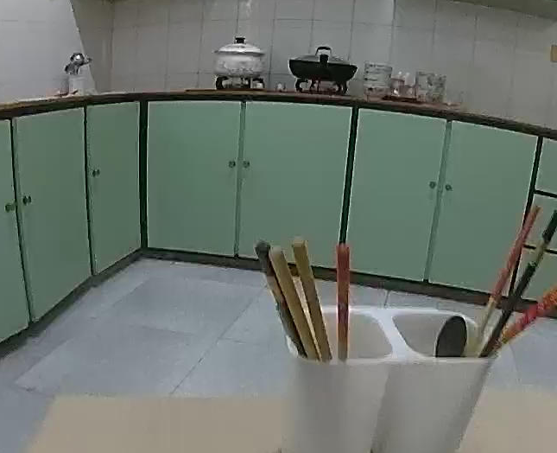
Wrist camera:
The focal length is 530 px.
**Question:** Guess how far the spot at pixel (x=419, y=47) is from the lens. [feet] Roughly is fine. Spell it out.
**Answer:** eight feet

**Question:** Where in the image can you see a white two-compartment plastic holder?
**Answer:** (x=373, y=403)

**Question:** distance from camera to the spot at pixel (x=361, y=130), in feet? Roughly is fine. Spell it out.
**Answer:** seven feet

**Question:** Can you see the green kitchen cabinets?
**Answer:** yes

